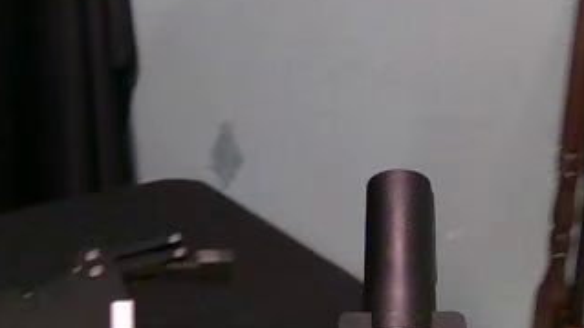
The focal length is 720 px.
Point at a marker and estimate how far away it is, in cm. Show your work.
Position in the image: (398, 215)
Edges: (372, 325), (431, 325)
Size in the image = 431 - 372 = 59 px
True size ≈ 1.3 cm
Distance from the camera = focal length * true size / size in the image = 720 * 1.3 / 59 = 15.9 cm
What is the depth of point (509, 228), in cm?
50.2
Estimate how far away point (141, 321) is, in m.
0.556
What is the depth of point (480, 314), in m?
0.533
